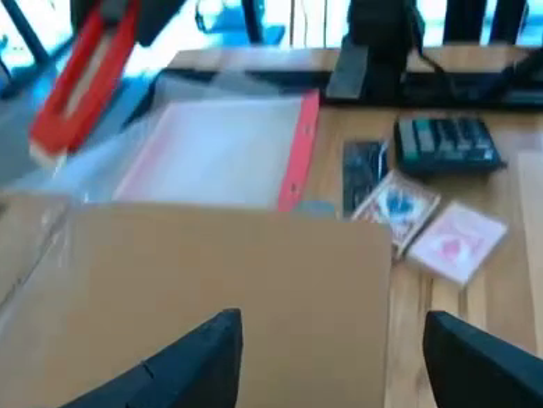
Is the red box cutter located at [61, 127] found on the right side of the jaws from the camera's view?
No
